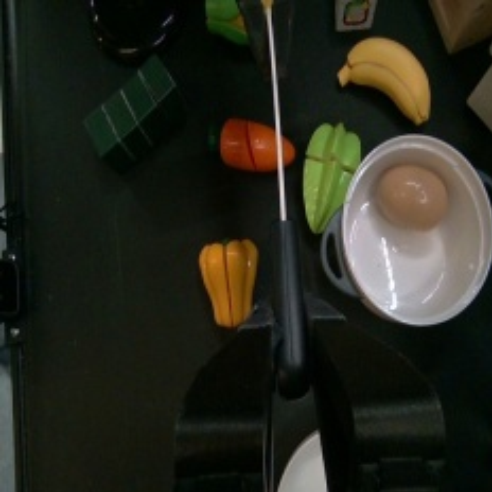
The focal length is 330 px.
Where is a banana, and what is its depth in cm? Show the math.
Pixel: (384, 64)
Edge pixels: (348, 53), (429, 94)
Apparent size = sqrt((429 - 348)^2 + (94 - 53)^2) = 91 px
Real size ≈ 7.9 cm
Depth = focal length * real size / apparent size = 330 * 7.9 / 91 = 28.6 cm
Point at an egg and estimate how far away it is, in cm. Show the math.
Pixel: (412, 196)
Edge pixels: (376, 198), (446, 198)
Apparent size = 446 - 376 = 70 px
Real size ≈ 5.6 cm
Depth = focal length * real size / apparent size = 330 * 5.6 / 70 = 26.4 cm
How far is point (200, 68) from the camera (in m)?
0.339
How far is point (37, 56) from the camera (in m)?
0.355
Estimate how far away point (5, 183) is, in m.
0.332
